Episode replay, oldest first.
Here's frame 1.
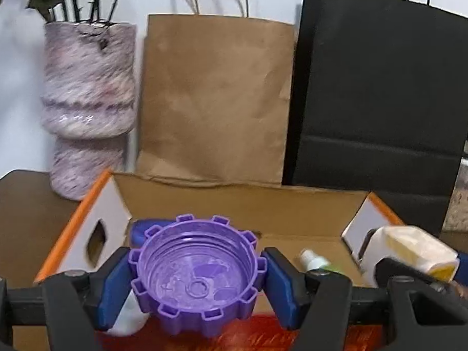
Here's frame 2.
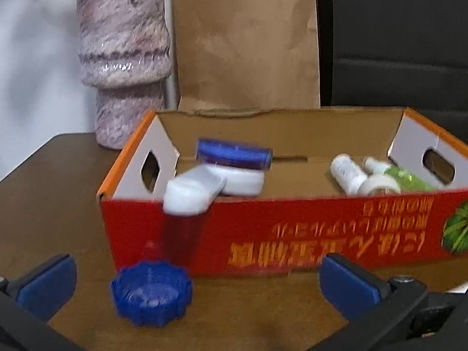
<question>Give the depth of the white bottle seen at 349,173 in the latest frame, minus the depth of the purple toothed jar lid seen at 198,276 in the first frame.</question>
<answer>0.224 m</answer>
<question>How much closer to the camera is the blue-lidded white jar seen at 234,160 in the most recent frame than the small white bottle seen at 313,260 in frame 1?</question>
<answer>0.070 m</answer>
